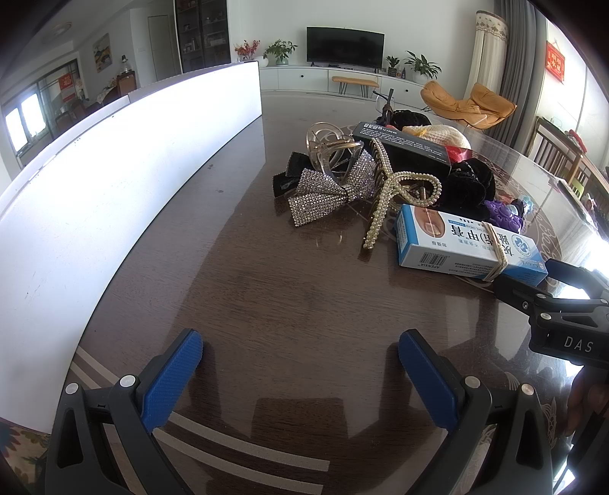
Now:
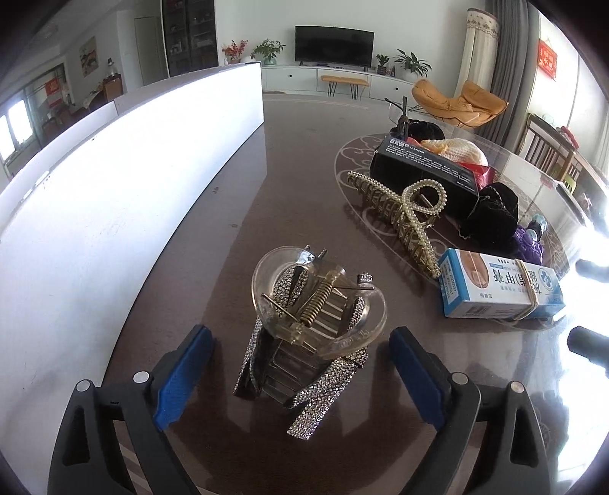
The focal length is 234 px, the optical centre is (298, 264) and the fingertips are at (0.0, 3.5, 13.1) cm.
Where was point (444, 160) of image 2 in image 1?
[420, 140]
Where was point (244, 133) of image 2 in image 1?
[242, 123]
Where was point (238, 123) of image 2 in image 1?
[237, 113]
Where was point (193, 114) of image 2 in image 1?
[194, 103]
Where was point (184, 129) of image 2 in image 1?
[186, 115]
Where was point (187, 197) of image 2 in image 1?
[185, 171]
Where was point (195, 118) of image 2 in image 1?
[196, 107]
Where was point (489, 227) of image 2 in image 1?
[457, 194]
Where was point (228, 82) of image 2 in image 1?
[228, 77]
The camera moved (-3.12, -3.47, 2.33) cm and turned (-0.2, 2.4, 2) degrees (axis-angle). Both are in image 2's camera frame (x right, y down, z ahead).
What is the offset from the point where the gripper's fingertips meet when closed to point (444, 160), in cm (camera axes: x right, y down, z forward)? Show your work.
Match in image 1: (420, 140)
Lens distortion: too large to triangulate
Estimated depth ≈ 18.5 cm
Right of the camera ≈ 14.6 cm
Down from the camera ≈ -10.4 cm
Offset = (right, down, depth) - fingertips = (14.6, -10.4, 18.5) - (0.0, 3.5, 13.1) = (14.6, -13.9, 5.4) cm
Between the fingers? no
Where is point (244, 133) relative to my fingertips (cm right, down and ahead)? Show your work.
Match in image 1: (242, 123)
Lens distortion: too large to triangulate
Estimated depth ≈ 25.6 cm
Right of the camera ≈ -6.8 cm
Down from the camera ≈ -16.3 cm
Offset = (right, down, depth) - fingertips = (-6.8, -16.3, 25.6) - (0.0, 3.5, 13.1) = (-6.8, -19.8, 12.5) cm
Between the fingers? no
